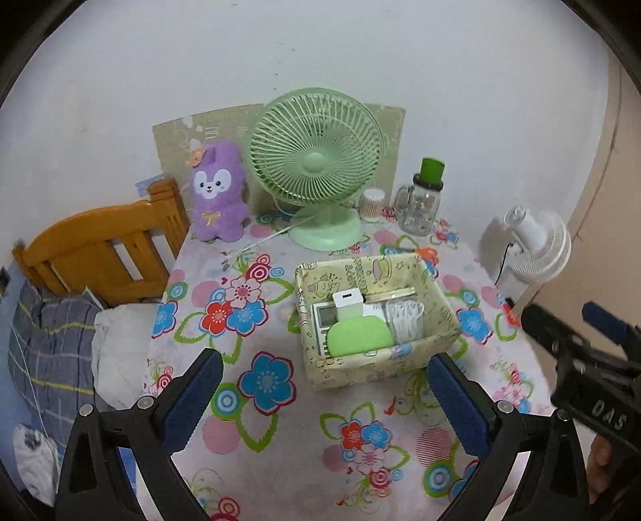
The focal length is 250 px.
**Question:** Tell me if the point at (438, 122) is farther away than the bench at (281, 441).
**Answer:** Yes

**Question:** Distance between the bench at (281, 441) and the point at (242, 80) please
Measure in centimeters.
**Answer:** ~64.7 centimeters

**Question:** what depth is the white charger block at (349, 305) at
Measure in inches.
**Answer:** ~13.1 inches

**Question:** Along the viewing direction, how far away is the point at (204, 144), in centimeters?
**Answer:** ~45.6 centimeters

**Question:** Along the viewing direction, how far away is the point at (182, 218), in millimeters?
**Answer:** ~548 millimeters

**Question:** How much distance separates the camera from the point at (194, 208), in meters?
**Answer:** ~0.486 meters

